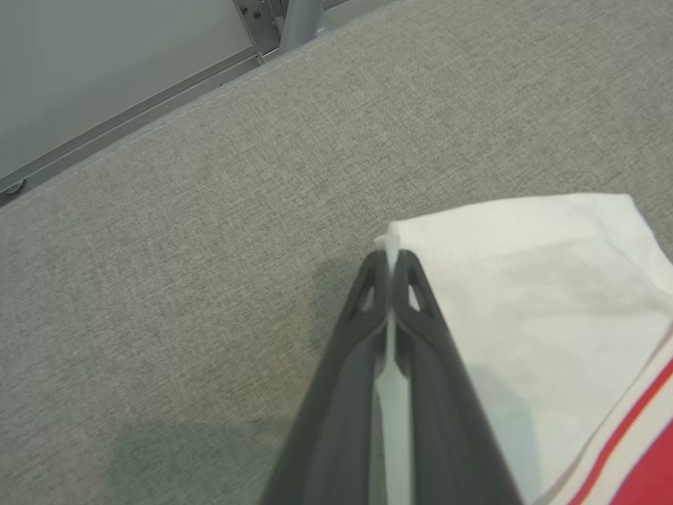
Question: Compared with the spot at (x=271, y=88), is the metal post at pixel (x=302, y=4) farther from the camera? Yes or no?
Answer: yes

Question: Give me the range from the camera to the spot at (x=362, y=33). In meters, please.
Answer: about 0.184 m

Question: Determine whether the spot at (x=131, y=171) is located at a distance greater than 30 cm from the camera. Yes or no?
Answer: no

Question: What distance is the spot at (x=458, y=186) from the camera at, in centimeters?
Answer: about 15.1 cm

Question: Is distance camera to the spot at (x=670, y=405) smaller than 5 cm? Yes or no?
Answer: no

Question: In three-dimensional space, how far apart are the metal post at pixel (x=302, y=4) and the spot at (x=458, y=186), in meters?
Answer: about 0.394 m

